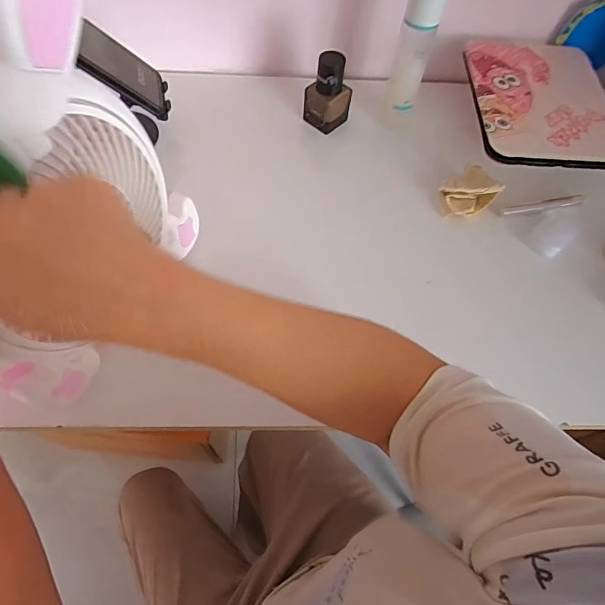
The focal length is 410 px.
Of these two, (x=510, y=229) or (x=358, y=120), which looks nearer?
(x=510, y=229)

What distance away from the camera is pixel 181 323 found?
22.8 centimetres

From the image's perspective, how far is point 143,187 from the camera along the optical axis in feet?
1.209

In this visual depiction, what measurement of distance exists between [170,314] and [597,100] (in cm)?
62.3

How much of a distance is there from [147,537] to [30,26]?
569 mm

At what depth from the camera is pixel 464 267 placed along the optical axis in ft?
2.249

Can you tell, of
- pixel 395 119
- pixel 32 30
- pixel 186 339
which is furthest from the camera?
pixel 395 119

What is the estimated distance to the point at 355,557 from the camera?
31.1cm

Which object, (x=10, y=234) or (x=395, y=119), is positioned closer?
(x=10, y=234)

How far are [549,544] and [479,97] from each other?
0.534 metres

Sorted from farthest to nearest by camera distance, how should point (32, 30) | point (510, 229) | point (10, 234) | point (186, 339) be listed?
point (510, 229), point (32, 30), point (186, 339), point (10, 234)

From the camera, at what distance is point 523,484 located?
20.0 cm

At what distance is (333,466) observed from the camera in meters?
0.596

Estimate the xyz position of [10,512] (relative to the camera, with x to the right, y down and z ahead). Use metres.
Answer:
(-0.195, 0.141, 0.253)

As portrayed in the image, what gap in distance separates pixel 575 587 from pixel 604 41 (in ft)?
2.575

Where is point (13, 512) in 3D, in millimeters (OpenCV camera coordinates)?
(-195, 142, 255)

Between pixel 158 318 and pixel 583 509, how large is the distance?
23.0 cm

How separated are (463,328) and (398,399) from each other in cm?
54.6

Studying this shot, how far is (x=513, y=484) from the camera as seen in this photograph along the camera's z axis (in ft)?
0.664

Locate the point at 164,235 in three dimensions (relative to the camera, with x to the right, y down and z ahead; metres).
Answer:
(-0.141, -0.065, 0.422)

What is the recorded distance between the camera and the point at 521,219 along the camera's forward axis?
0.530 metres

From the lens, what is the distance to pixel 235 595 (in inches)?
18.82

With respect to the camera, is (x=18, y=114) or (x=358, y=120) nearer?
(x=18, y=114)
